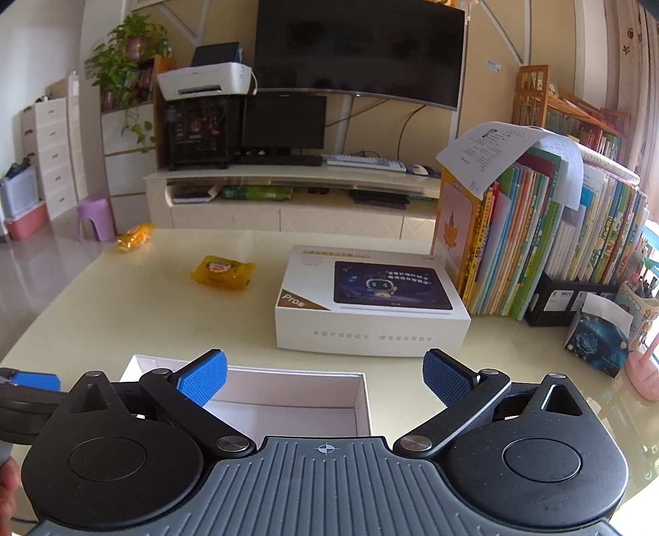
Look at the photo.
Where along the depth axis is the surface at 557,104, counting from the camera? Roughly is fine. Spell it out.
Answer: one thousand sixty-nine millimetres
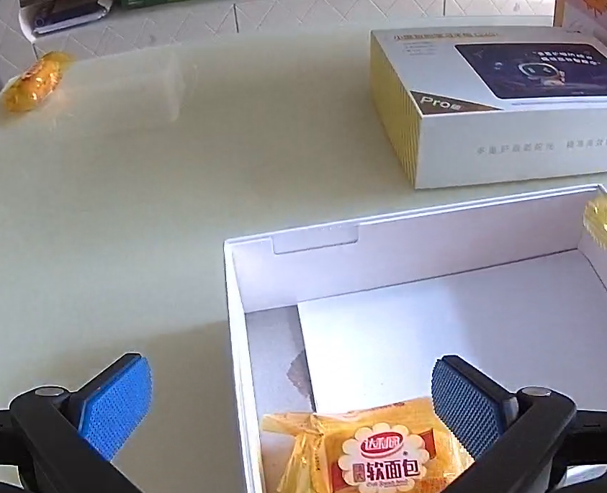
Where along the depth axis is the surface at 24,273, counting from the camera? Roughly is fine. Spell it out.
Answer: three hundred eighty-two millimetres
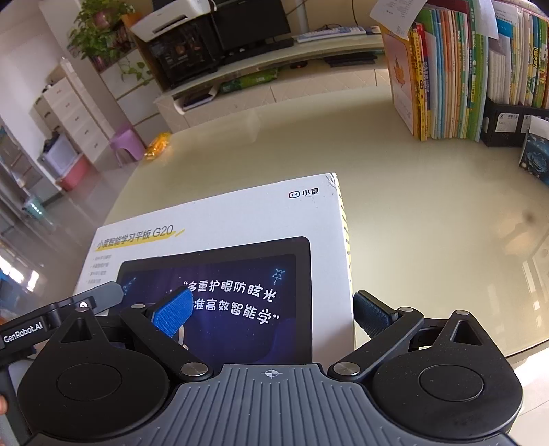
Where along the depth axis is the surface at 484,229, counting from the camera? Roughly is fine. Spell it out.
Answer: two hundred sixty-five millimetres
